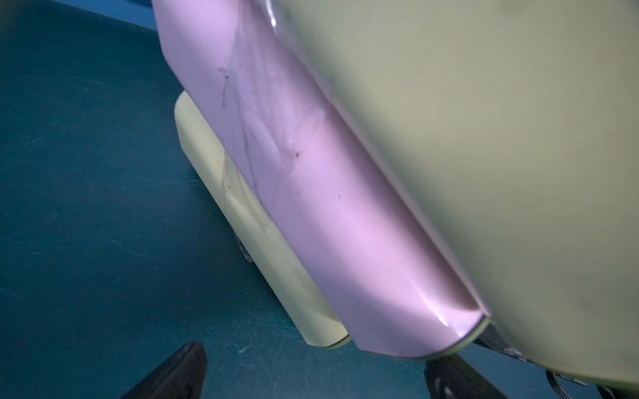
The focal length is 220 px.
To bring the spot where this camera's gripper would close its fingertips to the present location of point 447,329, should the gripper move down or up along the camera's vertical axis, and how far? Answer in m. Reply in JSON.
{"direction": "up", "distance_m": 0.017}

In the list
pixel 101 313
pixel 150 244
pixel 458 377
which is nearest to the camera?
pixel 458 377

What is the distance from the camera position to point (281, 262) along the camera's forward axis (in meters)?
0.140

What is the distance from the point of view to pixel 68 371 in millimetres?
135

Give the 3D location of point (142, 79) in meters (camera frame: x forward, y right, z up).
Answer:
(0.229, -0.179, 0.126)

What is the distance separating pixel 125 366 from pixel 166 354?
0.90 inches

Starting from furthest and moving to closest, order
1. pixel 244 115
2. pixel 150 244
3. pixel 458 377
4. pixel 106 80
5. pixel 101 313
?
pixel 106 80, pixel 150 244, pixel 101 313, pixel 244 115, pixel 458 377

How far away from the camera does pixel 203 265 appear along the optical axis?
0.183 meters

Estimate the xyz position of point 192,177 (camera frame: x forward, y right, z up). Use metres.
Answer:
(0.208, -0.115, 0.028)

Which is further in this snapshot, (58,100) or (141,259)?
(58,100)

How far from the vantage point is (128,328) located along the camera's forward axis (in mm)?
152

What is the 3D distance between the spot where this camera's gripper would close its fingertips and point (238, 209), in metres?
0.091

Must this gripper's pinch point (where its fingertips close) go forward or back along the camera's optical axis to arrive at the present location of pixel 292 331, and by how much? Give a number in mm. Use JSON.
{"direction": "forward", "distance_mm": 94}

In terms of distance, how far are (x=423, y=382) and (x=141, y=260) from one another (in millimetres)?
267

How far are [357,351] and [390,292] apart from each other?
0.160m

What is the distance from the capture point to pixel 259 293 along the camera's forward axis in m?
0.190

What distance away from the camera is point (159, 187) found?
0.194 m

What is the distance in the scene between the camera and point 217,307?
17.5cm

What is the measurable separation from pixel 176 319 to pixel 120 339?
33mm

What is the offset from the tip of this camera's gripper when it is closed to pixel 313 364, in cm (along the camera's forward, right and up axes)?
(8.9, -0.2, -6.9)

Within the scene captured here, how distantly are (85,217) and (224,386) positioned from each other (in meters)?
0.157

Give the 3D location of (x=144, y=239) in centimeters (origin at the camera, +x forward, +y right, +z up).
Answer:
(17.6, -13.5, -2.2)

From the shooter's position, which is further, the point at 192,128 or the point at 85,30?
the point at 85,30

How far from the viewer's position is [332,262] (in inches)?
3.28

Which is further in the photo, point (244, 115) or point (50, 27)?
point (50, 27)

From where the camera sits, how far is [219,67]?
3.41 inches

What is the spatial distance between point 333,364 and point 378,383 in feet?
0.150
